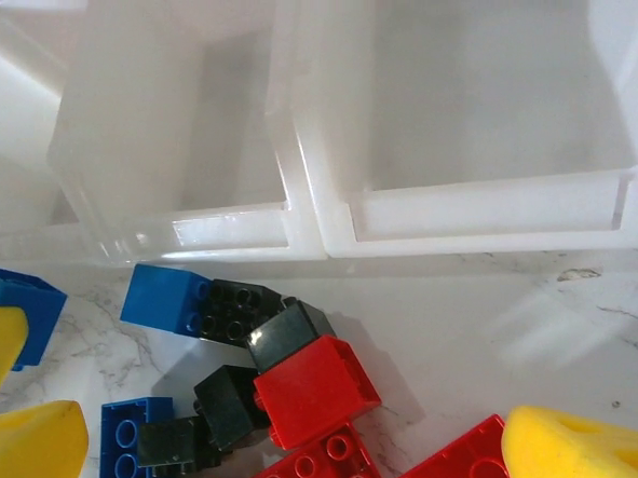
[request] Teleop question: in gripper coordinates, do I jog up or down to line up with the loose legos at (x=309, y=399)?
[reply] down
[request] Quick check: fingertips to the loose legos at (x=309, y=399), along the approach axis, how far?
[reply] around 2.4 in
